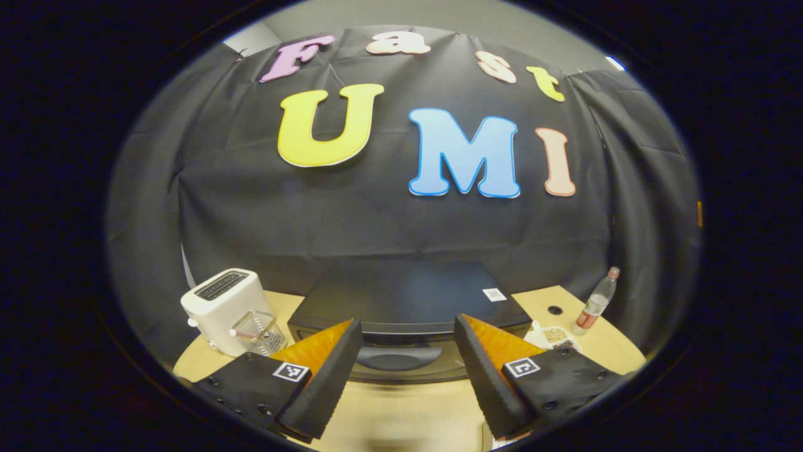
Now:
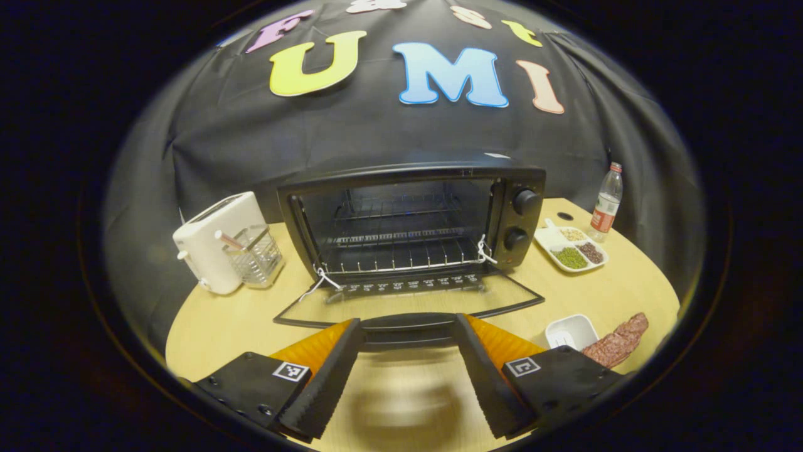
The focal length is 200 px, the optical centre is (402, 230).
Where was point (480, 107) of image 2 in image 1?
[490, 199]
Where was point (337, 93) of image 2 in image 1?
[346, 170]
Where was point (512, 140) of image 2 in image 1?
[516, 234]
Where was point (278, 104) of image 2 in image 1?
[285, 171]
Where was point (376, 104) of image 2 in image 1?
[385, 191]
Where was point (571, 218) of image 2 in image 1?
[560, 312]
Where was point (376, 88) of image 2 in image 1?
[387, 169]
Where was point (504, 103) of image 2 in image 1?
[516, 192]
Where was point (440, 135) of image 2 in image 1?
[446, 232]
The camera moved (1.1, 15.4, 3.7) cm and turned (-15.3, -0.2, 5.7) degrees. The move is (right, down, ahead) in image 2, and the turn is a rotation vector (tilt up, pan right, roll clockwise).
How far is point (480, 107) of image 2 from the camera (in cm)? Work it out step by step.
Same point in image 1: (490, 199)
Lens distortion: too large to triangulate
Depth by eye ≈ 46.8 cm
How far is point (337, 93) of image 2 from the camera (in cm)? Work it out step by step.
Same point in image 1: (346, 170)
Lens distortion: too large to triangulate
Depth by eye ≈ 41.7 cm
